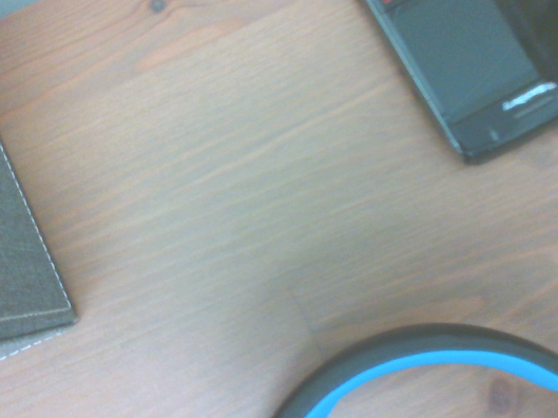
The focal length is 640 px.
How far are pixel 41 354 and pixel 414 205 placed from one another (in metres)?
0.152

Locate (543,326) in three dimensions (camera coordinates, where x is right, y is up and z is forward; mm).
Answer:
(96, -43, 236)

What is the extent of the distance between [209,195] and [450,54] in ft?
0.342

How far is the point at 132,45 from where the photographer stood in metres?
0.254

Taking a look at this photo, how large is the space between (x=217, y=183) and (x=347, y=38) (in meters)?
0.076

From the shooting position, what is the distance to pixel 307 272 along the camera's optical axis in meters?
0.242

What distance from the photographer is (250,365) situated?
0.240m

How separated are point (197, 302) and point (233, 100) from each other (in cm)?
8.0

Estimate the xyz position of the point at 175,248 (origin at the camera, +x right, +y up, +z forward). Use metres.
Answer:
(-0.040, -0.015, 0.246)

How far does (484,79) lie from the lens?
0.764 ft

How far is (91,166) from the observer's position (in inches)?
9.87

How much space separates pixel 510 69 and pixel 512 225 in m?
0.057

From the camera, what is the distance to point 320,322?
0.240m

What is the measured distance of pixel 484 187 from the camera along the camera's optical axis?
242mm

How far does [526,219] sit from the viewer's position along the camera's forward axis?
240mm

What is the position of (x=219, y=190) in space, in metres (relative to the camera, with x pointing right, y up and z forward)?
(-0.023, 0.007, 0.247)

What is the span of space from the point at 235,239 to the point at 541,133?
0.391 feet

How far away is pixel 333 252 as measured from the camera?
243mm
